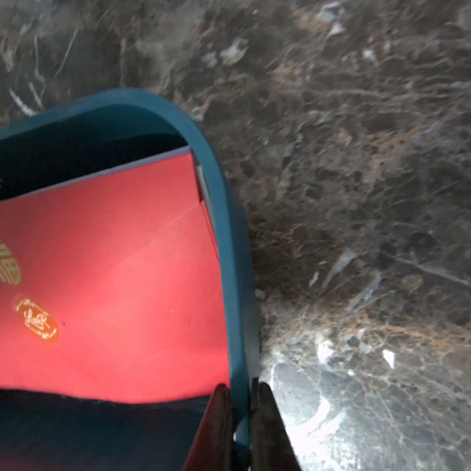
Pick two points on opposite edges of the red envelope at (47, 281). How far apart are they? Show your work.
Actual size ≈ 10.7 cm
Edge pixels: (26, 195), (76, 396)
Apparent size = sqrt((76 - 26)^2 + (396 - 195)^2) = 207 px
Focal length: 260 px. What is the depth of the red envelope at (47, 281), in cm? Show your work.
Distance from the camera = focal length * actual size / apparent size = 260 * 10.7 / 207 = 13.4 cm
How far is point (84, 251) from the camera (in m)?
0.12
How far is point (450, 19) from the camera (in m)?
0.12
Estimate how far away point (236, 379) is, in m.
0.08
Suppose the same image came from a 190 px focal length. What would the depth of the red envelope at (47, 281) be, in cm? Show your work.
Distance from the camera = focal length * actual size / apparent size = 190 * 10.7 / 207 = 9.8 cm
